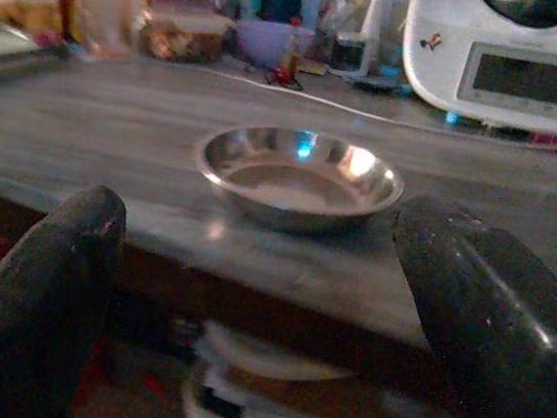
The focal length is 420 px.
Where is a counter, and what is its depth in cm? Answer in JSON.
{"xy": [105, 119], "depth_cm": 38.5}
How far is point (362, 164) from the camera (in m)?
0.29
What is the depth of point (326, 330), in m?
0.19
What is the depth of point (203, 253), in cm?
20.9
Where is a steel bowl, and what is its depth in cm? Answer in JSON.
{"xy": [298, 174], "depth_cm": 29.7}
